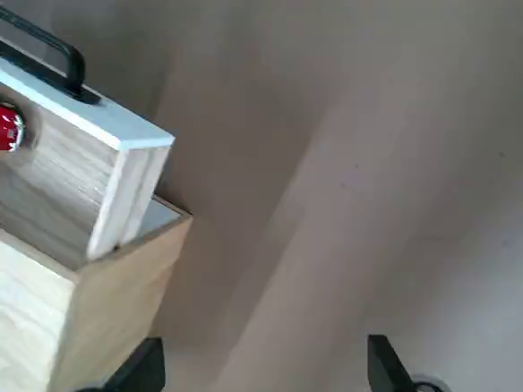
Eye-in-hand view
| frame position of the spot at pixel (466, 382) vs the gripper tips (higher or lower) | lower |
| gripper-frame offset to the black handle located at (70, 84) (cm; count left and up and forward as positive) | 18.1, 15.2, 16.1 |
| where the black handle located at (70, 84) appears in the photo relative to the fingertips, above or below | above |
